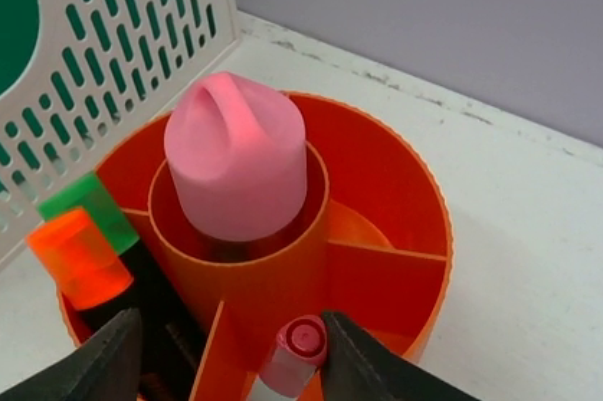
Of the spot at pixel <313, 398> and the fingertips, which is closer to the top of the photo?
the fingertips
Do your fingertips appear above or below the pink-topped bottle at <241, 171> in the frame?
below
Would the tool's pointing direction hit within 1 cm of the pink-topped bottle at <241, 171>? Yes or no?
no
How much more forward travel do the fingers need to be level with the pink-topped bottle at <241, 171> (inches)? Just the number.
1.4
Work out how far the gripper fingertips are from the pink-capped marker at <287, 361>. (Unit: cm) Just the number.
2.1
